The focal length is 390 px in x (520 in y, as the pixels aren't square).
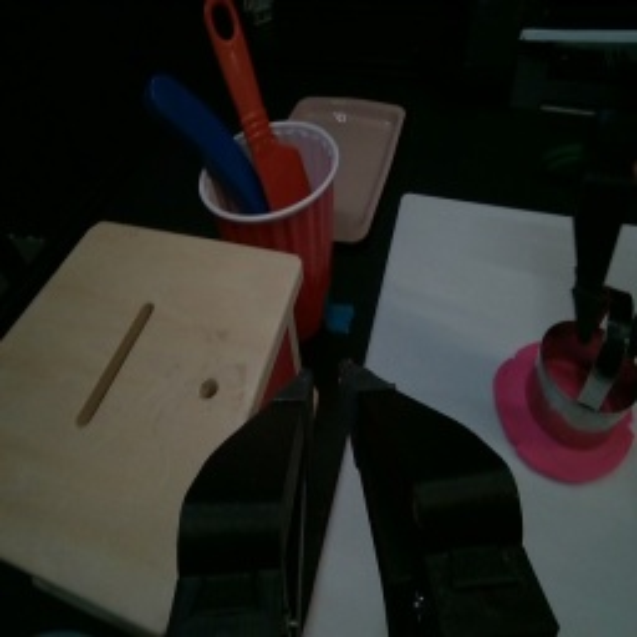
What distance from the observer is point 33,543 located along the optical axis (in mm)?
148

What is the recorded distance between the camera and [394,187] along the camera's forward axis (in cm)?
40.5

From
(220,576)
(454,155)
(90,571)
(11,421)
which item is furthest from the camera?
(454,155)

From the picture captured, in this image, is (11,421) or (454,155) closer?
(11,421)

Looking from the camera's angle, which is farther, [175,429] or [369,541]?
[369,541]

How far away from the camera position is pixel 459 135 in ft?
1.456

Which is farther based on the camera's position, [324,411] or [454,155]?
[454,155]

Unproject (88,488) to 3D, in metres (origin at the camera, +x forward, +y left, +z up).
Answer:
(0.156, 0.094, -0.052)

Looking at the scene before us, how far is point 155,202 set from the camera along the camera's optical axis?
1.440ft

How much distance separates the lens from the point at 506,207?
0.371 meters

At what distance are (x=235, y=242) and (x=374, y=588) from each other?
0.174 metres

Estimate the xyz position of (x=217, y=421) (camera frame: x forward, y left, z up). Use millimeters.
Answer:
(165, 43, -33)

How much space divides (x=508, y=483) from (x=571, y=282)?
0.981ft

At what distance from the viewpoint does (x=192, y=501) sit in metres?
0.072

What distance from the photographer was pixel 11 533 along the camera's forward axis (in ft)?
0.493

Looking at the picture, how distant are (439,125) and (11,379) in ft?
1.461

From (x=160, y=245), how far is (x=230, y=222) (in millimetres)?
42

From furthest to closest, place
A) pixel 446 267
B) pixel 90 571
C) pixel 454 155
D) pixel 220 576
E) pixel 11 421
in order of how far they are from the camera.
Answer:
pixel 454 155 > pixel 446 267 > pixel 11 421 > pixel 90 571 > pixel 220 576

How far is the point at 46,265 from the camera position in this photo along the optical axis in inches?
15.42

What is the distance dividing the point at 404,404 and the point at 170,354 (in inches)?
4.95

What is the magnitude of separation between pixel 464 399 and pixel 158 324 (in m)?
0.201

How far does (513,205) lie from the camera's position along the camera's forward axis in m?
0.370

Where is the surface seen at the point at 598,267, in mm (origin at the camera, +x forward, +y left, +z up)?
(196, -143, 20)
